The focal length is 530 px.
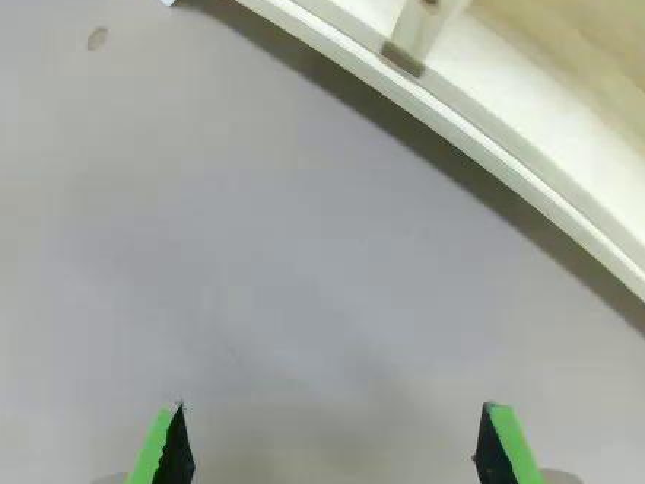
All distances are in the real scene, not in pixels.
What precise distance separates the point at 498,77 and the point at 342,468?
7.64 inches

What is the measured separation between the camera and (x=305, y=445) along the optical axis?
0.783 feet

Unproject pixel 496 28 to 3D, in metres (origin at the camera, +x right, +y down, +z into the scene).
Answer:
(0.080, -0.099, 0.221)

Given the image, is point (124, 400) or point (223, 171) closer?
point (124, 400)

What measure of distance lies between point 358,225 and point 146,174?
4.34 inches

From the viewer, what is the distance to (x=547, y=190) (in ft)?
0.73

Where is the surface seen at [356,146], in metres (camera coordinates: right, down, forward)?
(0.018, -0.050, 0.273)

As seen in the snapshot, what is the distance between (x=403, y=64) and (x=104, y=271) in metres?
0.17

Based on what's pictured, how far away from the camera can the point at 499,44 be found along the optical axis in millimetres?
219

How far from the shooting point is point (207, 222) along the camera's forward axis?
25.6 centimetres

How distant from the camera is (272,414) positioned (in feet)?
0.79

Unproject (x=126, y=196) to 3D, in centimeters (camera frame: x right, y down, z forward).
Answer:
(-9.8, -2.4, 25.3)

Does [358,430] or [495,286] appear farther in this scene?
[495,286]

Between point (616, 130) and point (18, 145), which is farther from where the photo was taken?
point (18, 145)

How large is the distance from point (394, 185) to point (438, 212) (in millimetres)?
27

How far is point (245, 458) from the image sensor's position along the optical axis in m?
0.23

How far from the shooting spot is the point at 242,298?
0.25 meters

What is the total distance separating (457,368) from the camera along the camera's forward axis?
0.837 feet

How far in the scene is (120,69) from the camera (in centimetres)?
26.7

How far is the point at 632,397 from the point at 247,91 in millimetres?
280

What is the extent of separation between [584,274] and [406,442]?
138mm
